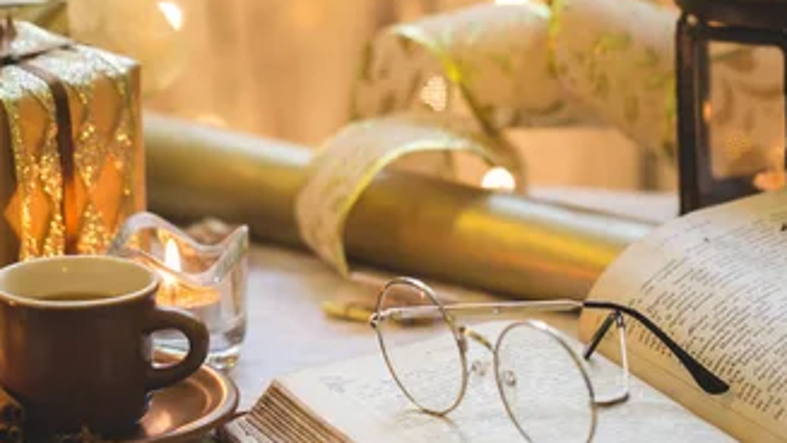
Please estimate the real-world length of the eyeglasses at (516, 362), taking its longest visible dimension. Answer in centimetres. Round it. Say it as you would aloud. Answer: fourteen centimetres
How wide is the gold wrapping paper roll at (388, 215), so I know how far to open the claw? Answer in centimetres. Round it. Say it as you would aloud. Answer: four centimetres
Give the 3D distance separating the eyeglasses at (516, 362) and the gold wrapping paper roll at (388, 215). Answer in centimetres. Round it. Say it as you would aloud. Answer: twenty-three centimetres
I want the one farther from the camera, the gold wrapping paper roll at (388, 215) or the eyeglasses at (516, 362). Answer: the gold wrapping paper roll
